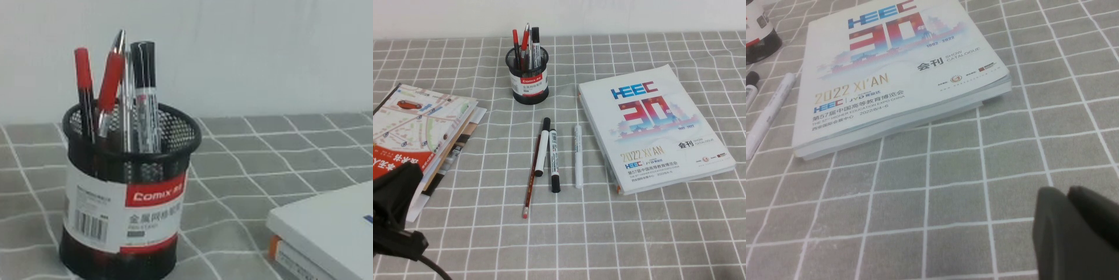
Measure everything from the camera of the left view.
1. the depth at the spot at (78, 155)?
19.9 in.
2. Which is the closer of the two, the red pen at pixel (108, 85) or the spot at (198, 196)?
The red pen at pixel (108, 85).
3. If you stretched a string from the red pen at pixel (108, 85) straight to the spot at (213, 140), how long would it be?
10.2 in.
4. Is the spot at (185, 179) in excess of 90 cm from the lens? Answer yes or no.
No.
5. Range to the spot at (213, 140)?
30.3 in.
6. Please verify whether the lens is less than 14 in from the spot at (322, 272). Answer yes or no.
No.
